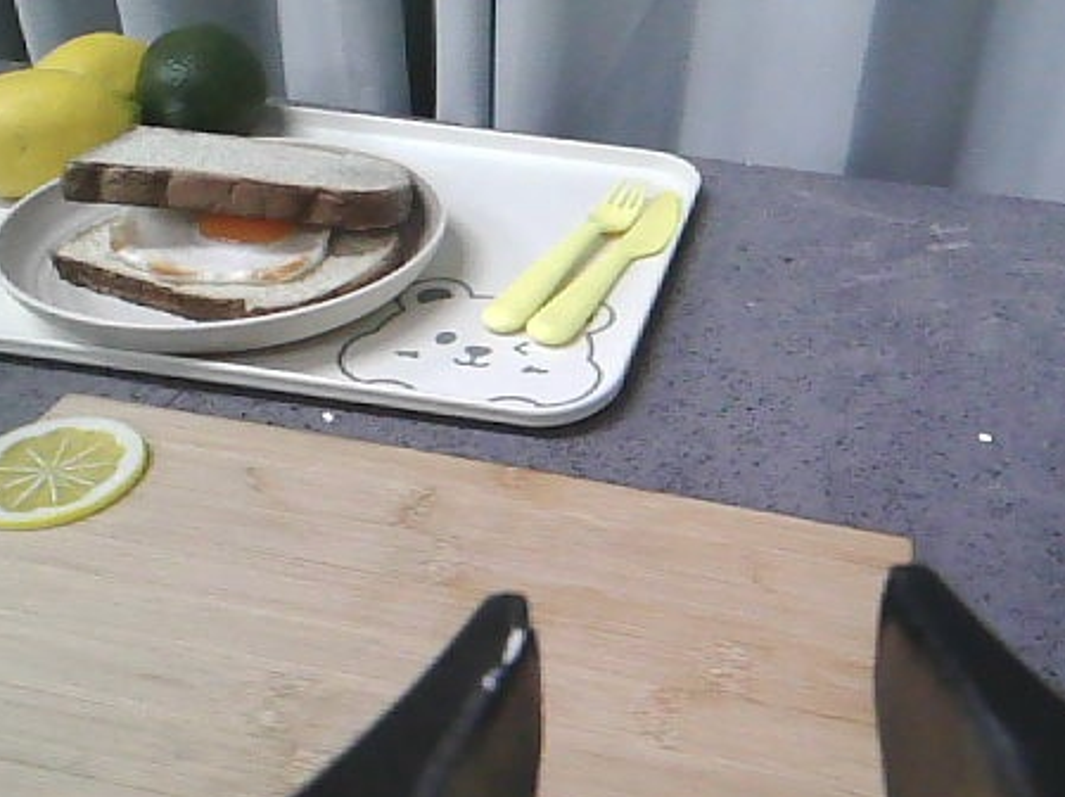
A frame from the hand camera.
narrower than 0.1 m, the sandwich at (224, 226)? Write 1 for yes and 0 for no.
0

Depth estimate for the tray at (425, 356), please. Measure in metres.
0.510 m

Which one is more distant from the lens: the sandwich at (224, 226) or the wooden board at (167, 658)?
The sandwich

